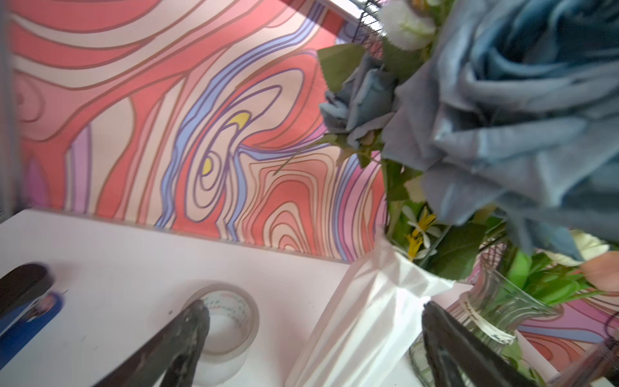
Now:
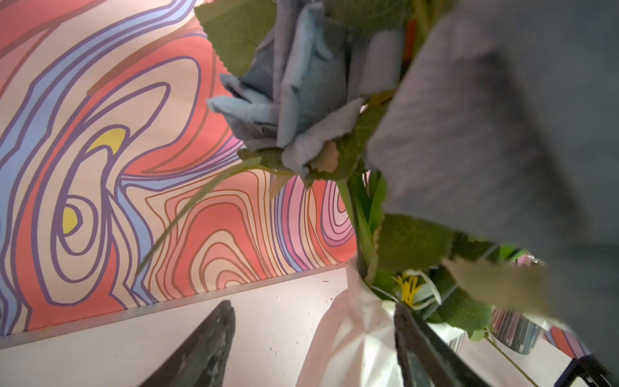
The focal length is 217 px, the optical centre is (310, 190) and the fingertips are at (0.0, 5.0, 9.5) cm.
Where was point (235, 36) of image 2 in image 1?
[337, 67]
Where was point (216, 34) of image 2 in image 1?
[325, 68]
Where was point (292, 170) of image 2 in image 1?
[351, 145]
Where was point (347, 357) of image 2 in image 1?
[363, 282]
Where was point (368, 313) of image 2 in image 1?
[384, 254]
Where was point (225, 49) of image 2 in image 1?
[329, 73]
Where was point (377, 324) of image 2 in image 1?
[387, 262]
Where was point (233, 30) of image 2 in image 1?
[336, 63]
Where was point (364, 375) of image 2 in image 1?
[371, 294]
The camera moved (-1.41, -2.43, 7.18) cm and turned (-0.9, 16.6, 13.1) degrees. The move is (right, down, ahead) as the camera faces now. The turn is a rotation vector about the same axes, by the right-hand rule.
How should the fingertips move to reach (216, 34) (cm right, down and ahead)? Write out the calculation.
Match in image 1: (325, 68)
Lens distortion: small, but non-square pixels can throw off triangulation
Estimated depth ~ 10.3 cm
Right of the camera ~ -4.5 cm
Down from the camera ~ -6.9 cm
From the fingertips = (right, down, depth) - fingertips = (-4.5, -6.9, 10.3) - (0.0, 5.0, 9.5) = (-4.5, -11.9, 0.8) cm
Is that point where the fingertips would close? no
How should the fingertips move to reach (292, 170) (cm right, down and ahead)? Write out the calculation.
Match in image 1: (351, 145)
Lens distortion: small, but non-square pixels can throw off triangulation
Estimated depth ~ 7.6 cm
Right of the camera = (x - centre x) * depth / focal length = (292 - 310) * 7.6 / 217 = -0.6 cm
Down from the camera = (y - centre y) * depth / focal length = (170 - 190) * 7.6 / 217 = -0.7 cm
From the fingertips = (right, down, depth) - fingertips = (-0.6, -0.7, 7.6) - (0.0, 5.0, 9.5) = (-0.6, -5.7, -1.9) cm
Is that point where the fingertips would close? no
